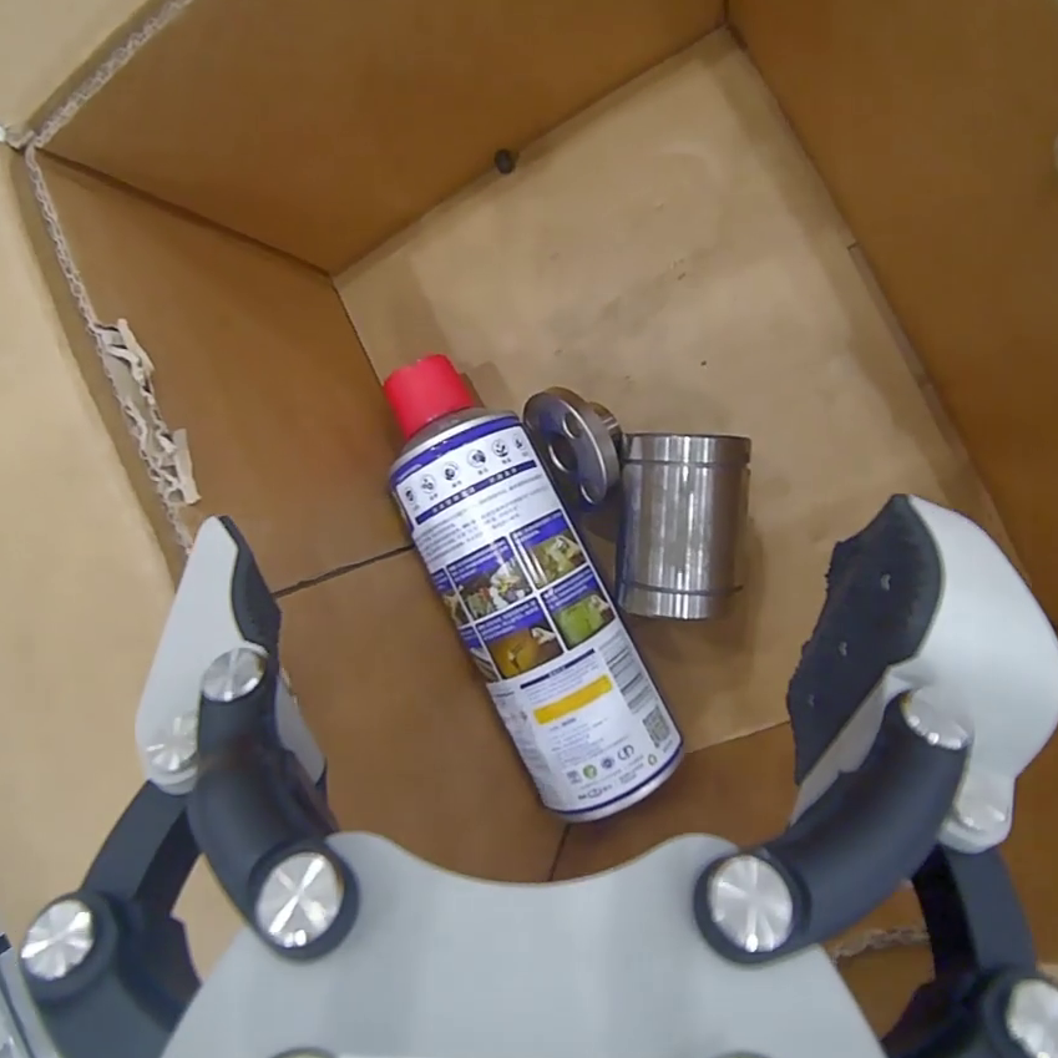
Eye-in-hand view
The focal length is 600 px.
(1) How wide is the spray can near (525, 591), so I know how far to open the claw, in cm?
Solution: Around 6.0 cm across.
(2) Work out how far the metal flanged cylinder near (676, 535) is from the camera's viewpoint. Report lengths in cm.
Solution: I'd say 22.5 cm.
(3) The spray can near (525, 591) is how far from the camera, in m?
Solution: About 0.225 m from the camera.
